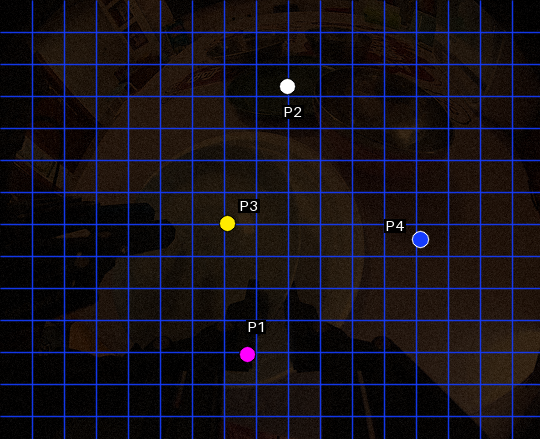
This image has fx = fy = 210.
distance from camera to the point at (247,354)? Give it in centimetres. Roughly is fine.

7 cm

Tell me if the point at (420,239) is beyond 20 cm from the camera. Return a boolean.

false

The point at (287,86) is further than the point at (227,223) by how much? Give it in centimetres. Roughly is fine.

6 cm

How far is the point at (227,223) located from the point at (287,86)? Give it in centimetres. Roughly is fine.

21 cm

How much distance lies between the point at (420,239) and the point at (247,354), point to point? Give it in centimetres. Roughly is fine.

16 cm

